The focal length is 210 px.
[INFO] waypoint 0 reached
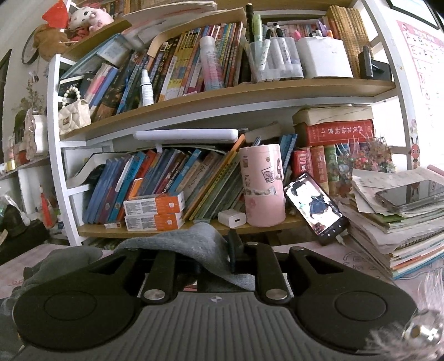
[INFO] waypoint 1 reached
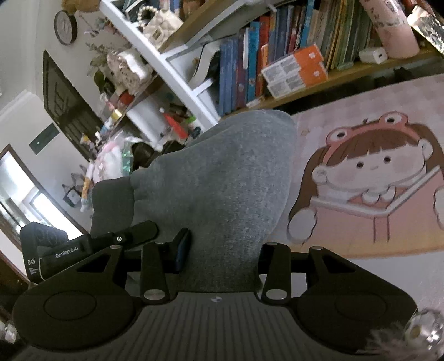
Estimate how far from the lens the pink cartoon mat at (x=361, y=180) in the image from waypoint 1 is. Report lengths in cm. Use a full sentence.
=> The pink cartoon mat at (x=361, y=180) in the image from waypoint 1 appears at a camera distance of 18.7 centimetres.
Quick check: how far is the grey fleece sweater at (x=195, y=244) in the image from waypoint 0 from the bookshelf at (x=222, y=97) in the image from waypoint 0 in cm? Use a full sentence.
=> The distance from the grey fleece sweater at (x=195, y=244) in the image from waypoint 0 to the bookshelf at (x=222, y=97) in the image from waypoint 0 is 38.1 centimetres.
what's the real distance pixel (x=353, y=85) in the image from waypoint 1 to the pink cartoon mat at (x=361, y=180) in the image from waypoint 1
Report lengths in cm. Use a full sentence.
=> The distance separating pixel (x=353, y=85) in the image from waypoint 1 and the pink cartoon mat at (x=361, y=180) in the image from waypoint 1 is roughly 31.2 centimetres.
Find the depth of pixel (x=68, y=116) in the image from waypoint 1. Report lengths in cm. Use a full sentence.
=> Pixel (x=68, y=116) in the image from waypoint 1 has a depth from the camera of 173.4 centimetres.
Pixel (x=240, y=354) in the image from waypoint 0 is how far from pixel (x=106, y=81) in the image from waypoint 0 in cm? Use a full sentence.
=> The straight-line distance between pixel (x=106, y=81) in the image from waypoint 0 and pixel (x=240, y=354) in the image from waypoint 0 is 64.2 centimetres.
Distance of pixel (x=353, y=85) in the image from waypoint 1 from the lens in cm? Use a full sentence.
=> The camera depth at pixel (x=353, y=85) in the image from waypoint 1 is 35.1 centimetres.
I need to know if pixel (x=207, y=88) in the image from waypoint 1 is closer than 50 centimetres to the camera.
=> no
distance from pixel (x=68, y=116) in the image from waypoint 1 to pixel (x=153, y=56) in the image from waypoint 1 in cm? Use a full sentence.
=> From pixel (x=68, y=116) in the image from waypoint 1 to pixel (x=153, y=56) in the image from waypoint 1 it is 192.7 centimetres.
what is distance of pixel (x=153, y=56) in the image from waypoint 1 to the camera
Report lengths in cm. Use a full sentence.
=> The camera is separated from pixel (x=153, y=56) in the image from waypoint 1 by 47.7 centimetres.
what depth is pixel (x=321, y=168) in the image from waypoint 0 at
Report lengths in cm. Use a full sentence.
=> From the look of it, pixel (x=321, y=168) in the image from waypoint 0 is 48.9 centimetres from the camera.
